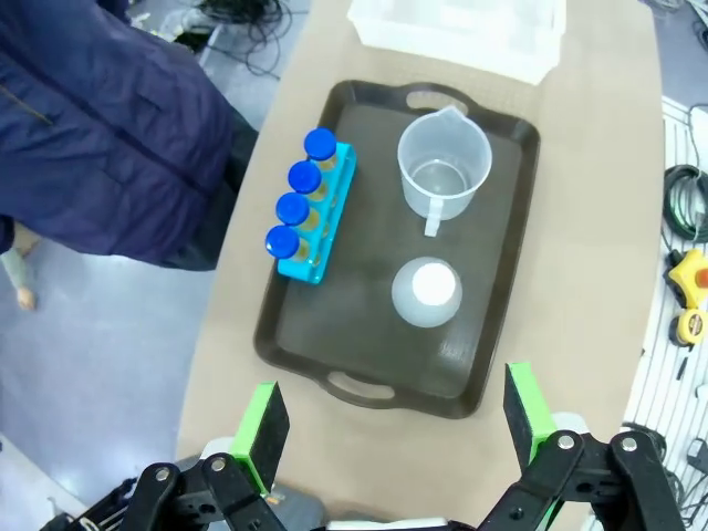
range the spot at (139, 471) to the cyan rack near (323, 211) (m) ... 1.696
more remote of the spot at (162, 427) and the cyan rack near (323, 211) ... spot at (162, 427)
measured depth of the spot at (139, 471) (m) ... 1.474
